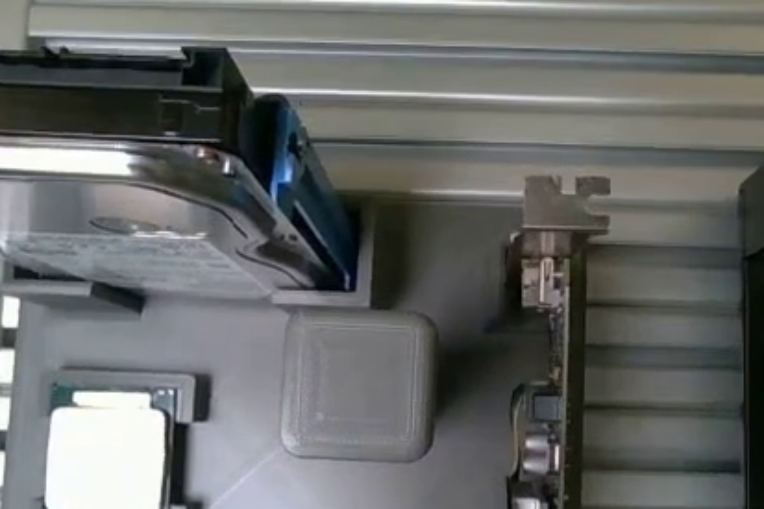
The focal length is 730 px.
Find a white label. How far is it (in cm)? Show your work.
Location: (137, 263)
Opposite edges: (1, 254), (248, 270)
Apparent size = √((248 − 1)² + (270 − 254)²) = 248 px
Physical size ≈ 7.3 cm
Depth = focal length × physical size ÷ apparent size = 730 × 7.3 ÷ 248 = 21.5 cm
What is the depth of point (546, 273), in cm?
20.3
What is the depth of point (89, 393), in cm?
26.6
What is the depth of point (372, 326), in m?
0.14
